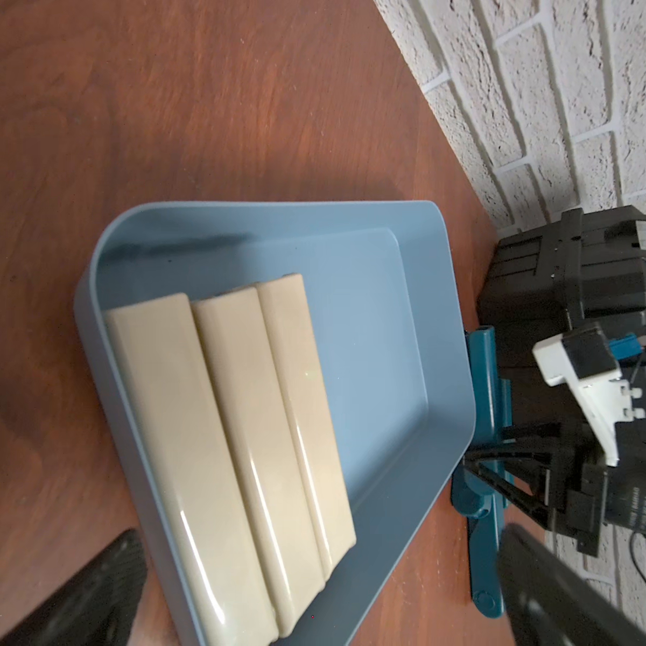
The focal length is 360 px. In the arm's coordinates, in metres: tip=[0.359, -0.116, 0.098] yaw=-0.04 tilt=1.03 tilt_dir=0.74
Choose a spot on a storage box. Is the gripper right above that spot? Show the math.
Storage box: at (375, 335)
Where the gripper would land: (222, 500)
Gap right in the image ≈ 0.154 m
Gap up in the image ≈ 0.076 m
Image right, in the arm's axes = (cos(yaw), sin(yaw)) = (cos(-0.04), sin(-0.04)) = (0.999, -0.040)
Image up, in the arm's axes = (-sin(yaw), cos(yaw)) = (0.040, 0.999)
Move = gap right × image right + gap up × image up = 0.154 × (0.999, -0.040) + 0.076 × (0.040, 0.999) = (0.157, 0.070) m
Goal = tip + move = (0.359, -0.116) + (0.157, 0.070) = (0.516, -0.046) m
Length of the move = √(0.157² + 0.070²) = 0.172 m
Lined up (within 0.02 m)? 0.172 ≥ 0.02, so no
